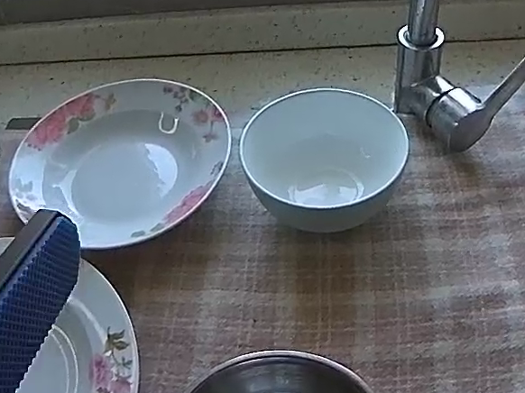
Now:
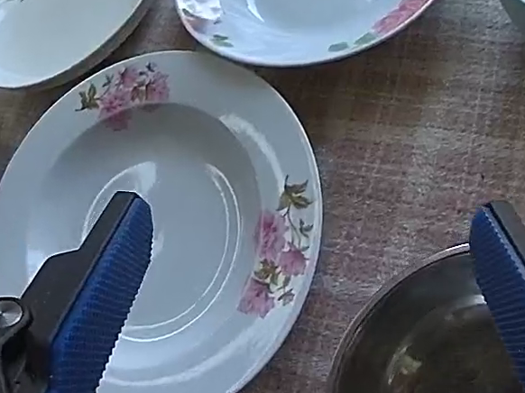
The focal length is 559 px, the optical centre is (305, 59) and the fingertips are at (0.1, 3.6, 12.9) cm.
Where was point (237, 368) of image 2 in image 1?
out of view
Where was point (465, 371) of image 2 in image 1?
out of view
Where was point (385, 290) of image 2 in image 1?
[193, 389]
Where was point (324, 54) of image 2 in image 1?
[127, 239]
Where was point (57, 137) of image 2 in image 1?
out of view
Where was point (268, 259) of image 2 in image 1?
[102, 387]
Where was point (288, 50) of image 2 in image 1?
[99, 236]
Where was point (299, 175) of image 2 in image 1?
[118, 327]
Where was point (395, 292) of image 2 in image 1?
[202, 387]
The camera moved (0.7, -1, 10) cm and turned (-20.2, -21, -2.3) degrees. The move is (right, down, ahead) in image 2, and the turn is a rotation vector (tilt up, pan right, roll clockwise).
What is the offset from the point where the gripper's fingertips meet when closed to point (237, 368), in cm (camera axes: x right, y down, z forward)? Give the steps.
Same point in image 1: out of view, so can't triangulate
Depth ≈ 20.5 cm
Right of the camera ≈ -2.8 cm
Down from the camera ≈ 12.8 cm
From the fingertips = (right, down, depth) − fingertips = (-2.8, 12.8, 20.5) − (0.1, 3.6, 12.9) = (-2.9, 9.2, 7.6) cm
Between the fingers? no
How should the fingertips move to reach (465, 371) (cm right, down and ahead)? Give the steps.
Same point in image 1: out of view, so can't triangulate
Depth ≈ 18.9 cm
Right of the camera ≈ 6.3 cm
Down from the camera ≈ 12.3 cm
From the fingertips = (right, down, depth) − fingertips = (6.3, 12.3, 18.9) − (0.1, 3.6, 12.9) = (6.2, 8.7, 6.0) cm
Between the fingers? no
